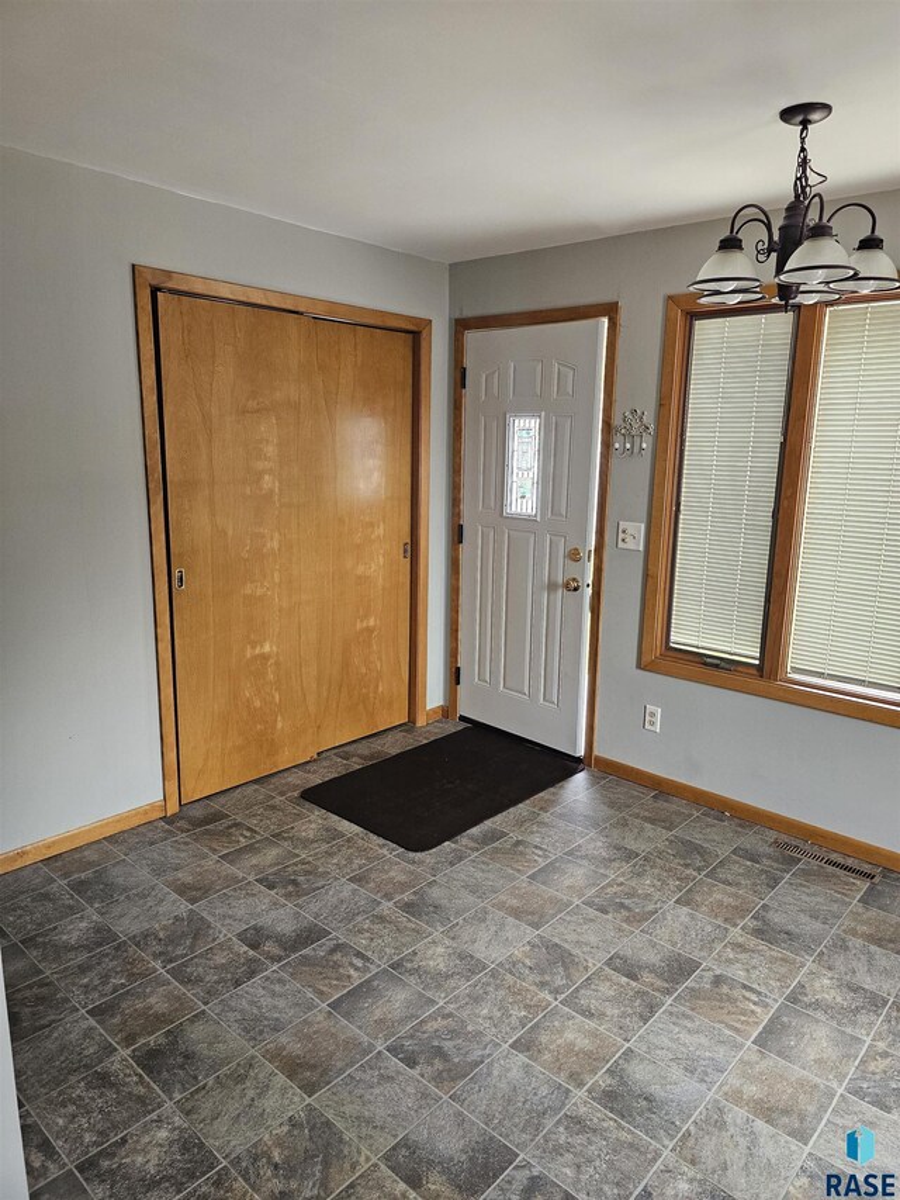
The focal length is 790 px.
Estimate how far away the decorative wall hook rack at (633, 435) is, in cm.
351.0
